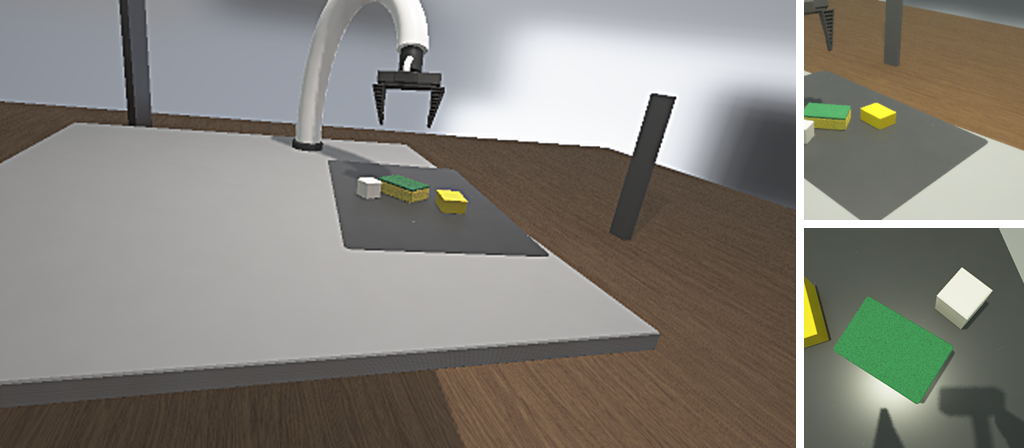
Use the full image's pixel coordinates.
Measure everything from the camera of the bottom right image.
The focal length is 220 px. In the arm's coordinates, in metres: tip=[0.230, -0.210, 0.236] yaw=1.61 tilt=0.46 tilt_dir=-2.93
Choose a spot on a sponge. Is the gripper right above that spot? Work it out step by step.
Sponge: at (893, 349)
Where the gripper would land: (915, 406)
Gap right in the image ≈ -0.020 m
Gap up in the image ≈ 0.057 m
Image right, in the arm's axes = (cos(yaw), sin(yaw)) = (cos(1.61), sin(1.61)) = (-0.039, 0.999)
Image up, in the arm's axes = (-sin(yaw), cos(yaw)) = (-0.999, -0.039)
Move = gap right × image right + gap up × image up = -0.020 × (-0.039, 0.999) + 0.057 × (-0.999, -0.039) = (-0.056, -0.022) m
Goal = tip + move = (0.230, -0.210) + (-0.056, -0.022) = (0.174, -0.232) m
Length of the move = √((-0.056)² + (-0.022)²) = 0.060 m
Lined up (within 0.02 m)? 0.060 ≥ 0.02, so no
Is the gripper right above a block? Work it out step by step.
Block: at (962, 297)
Where the gripper would land: (915, 406)
Gap right in the image ≈ 0.045 m
Gap up in the image ≈ 0.103 m
Image right, in the arm's axes = (cos(yaw), sin(yaw)) = (cos(1.61), sin(1.61)) = (-0.039, 0.999)
Image up, in the arm's axes = (-sin(yaw), cos(yaw)) = (-0.999, -0.039)
Move = gap right × image right + gap up × image up = 0.045 × (-0.039, 0.999) + 0.103 × (-0.999, -0.039) = (-0.105, 0.041) m
Goal = tip + move = (0.230, -0.210) + (-0.105, 0.041) = (0.125, -0.169) m
Length of the move = √((-0.105)² + 0.041²) = 0.113 m
Lined up (within 0.02 m)? 0.113 ≥ 0.02, so no
